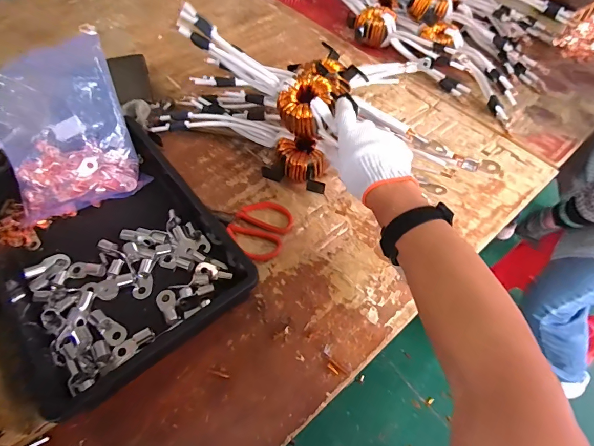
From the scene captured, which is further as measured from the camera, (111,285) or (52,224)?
(52,224)

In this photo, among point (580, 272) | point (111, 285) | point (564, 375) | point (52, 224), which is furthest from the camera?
point (564, 375)

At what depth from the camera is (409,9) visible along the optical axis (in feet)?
2.567

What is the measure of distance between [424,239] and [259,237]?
27.4 centimetres

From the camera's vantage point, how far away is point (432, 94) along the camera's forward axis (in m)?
0.724

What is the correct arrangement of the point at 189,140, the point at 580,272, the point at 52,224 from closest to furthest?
the point at 52,224, the point at 189,140, the point at 580,272

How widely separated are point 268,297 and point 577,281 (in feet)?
2.501

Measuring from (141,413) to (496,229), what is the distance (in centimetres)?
53.4

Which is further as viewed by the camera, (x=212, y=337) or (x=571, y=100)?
(x=571, y=100)

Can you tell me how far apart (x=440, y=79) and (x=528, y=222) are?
50.3cm

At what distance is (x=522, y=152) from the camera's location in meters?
0.633

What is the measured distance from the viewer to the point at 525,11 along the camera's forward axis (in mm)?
877

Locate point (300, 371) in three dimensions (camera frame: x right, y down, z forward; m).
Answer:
(0.004, 0.175, 0.421)

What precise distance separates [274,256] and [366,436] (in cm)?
81.3

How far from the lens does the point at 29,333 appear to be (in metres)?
0.412

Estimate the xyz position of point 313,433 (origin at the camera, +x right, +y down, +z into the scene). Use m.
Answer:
(0.048, 0.619, 1.053)

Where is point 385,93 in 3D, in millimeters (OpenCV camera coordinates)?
(179, -262, 722)

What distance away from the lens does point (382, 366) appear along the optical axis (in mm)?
1172

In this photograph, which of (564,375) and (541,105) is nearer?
(541,105)

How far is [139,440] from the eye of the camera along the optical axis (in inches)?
15.06

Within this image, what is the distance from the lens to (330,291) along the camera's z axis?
47.9cm

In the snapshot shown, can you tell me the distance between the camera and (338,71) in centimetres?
56.1

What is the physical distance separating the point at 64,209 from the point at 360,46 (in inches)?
27.48
